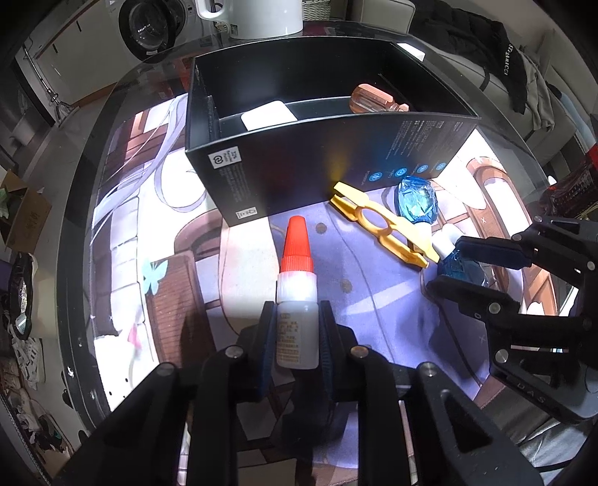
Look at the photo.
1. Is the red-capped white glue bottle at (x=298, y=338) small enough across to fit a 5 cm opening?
Yep
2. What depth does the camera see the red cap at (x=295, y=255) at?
About 12.3 cm
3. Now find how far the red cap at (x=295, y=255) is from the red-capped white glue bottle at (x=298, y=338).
About 4.4 cm
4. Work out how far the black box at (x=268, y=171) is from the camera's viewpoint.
About 10.7 cm
